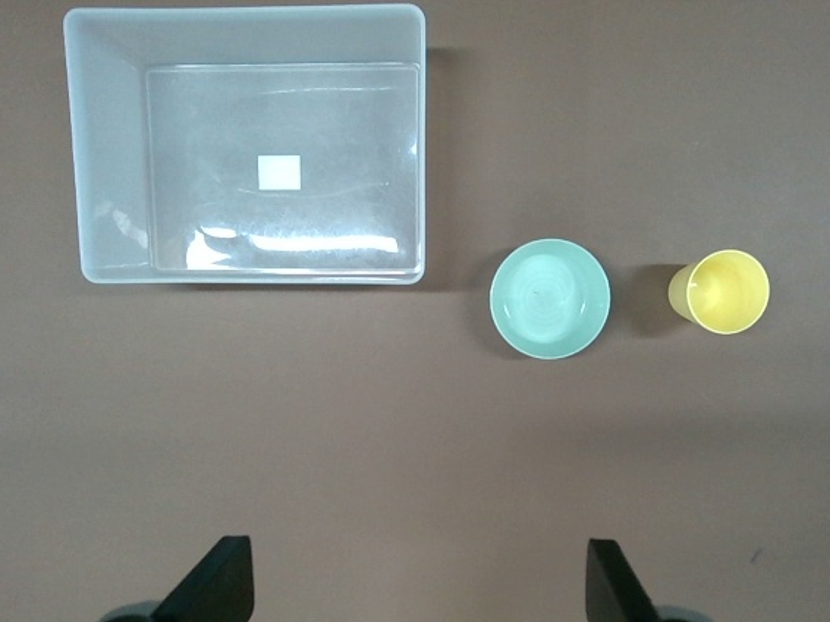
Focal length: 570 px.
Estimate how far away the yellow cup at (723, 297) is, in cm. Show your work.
Real size ≈ 8.2 cm
Opposite edges: (704, 259), (740, 331)
Size in the image = √((740 − 704)² + (331 − 259)²) = 80 px
Depth = focal length × real size / size in the image = 570 × 8.2 / 80 = 58.4 cm
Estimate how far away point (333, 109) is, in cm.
59.1
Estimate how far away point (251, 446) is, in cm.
63.8
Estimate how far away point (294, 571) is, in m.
0.655
